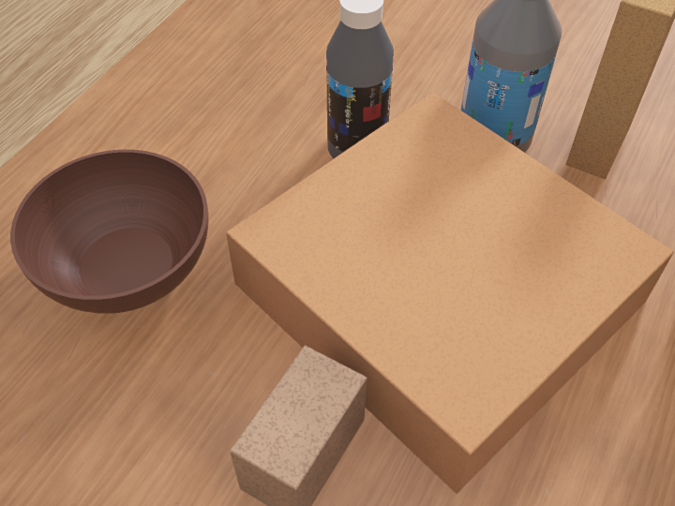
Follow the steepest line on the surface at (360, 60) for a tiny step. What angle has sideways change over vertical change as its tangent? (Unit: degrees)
23
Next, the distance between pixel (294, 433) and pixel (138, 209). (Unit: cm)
24.3
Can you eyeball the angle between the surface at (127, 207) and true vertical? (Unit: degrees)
44
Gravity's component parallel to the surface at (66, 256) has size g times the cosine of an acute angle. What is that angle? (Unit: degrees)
47
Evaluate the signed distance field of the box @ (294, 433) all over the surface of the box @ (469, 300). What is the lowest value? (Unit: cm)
0.7
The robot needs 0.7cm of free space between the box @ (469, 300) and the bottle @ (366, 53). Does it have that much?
Yes
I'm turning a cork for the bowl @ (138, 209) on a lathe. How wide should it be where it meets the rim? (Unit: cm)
12.7
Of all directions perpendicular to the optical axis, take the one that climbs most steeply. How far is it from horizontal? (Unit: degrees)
37
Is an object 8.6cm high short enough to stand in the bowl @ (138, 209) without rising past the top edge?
No
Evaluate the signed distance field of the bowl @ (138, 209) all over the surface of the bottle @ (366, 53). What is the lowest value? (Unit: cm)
12.1
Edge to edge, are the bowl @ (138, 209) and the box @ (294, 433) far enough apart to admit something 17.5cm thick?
No
